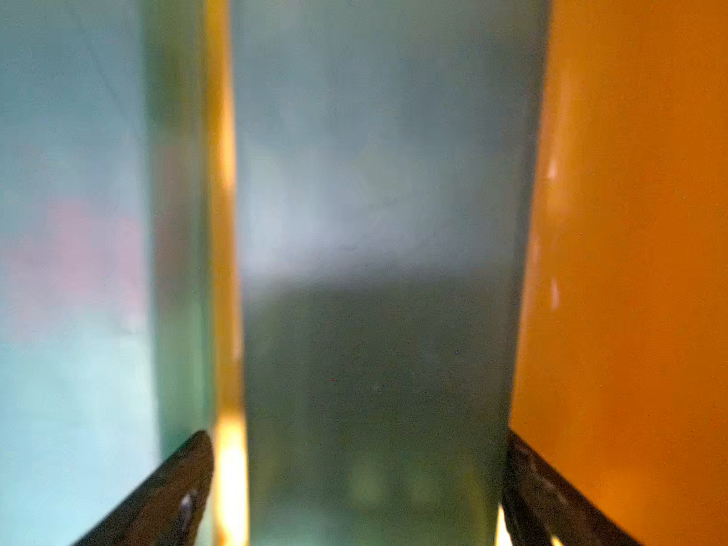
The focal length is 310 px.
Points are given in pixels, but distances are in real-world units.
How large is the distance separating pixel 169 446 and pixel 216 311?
1.82 inches

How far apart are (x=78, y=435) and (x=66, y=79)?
0.10 metres

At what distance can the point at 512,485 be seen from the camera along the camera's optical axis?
9.4 cm

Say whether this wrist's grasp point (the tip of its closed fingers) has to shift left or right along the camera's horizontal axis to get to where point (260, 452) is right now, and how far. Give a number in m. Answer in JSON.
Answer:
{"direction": "left", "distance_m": 0.034}

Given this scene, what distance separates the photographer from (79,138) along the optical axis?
84 millimetres

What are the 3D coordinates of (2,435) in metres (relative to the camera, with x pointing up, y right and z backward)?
(-0.051, -0.121, -0.094)

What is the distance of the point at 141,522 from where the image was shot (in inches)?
2.50

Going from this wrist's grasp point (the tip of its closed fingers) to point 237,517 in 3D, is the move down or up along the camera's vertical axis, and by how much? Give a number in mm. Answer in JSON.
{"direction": "down", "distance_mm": 29}

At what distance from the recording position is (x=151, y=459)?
0.325 feet

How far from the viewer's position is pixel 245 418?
0.10 meters

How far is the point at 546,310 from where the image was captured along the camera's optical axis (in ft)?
0.33

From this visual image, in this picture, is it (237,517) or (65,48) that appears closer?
(65,48)

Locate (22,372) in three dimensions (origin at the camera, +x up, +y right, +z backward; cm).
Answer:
(-3.0, -11.0, -9.0)

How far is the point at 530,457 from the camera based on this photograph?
8.6cm

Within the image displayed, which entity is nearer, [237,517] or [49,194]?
[49,194]

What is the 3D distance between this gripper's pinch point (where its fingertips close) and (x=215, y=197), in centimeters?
8.7

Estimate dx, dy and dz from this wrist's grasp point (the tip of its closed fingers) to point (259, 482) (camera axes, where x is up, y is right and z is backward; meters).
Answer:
(-0.017, -0.034, -0.009)

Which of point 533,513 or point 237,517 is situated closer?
point 533,513

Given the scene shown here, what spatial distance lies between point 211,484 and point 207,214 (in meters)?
0.08

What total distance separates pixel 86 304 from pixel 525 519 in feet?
0.46

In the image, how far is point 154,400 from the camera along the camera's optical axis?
3.84 inches

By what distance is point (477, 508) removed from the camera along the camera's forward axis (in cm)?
10.5

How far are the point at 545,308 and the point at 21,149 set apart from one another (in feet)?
0.54

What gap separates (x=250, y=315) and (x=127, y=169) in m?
0.06

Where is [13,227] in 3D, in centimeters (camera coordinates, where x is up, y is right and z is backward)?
(1.2, -10.4, -8.2)
